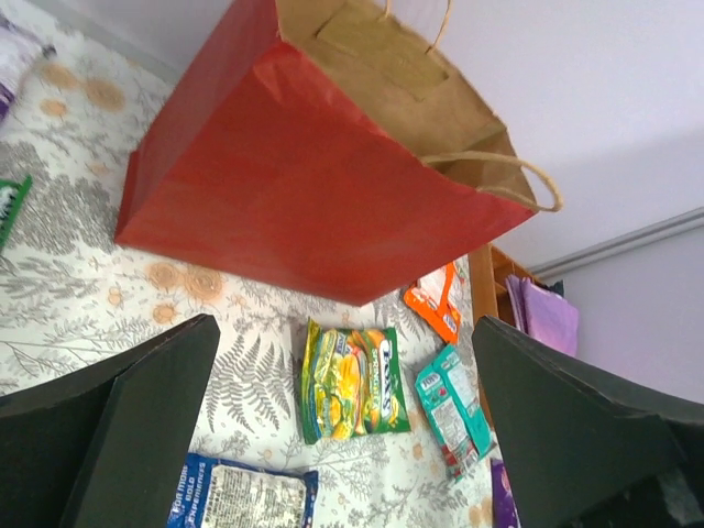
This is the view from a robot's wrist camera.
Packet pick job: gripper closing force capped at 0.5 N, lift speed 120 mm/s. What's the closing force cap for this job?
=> 0.5 N
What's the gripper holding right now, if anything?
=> Nothing, there's no object between the fingers.
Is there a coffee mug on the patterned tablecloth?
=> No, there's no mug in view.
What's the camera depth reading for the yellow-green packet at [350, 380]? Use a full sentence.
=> The camera sees the yellow-green packet at [350, 380] at a depth of 0.494 meters.
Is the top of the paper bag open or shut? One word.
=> Open
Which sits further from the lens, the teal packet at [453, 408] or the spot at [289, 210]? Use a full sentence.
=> Between the teal packet at [453, 408] and the spot at [289, 210], the one that lies farther from the camera is the teal packet at [453, 408].
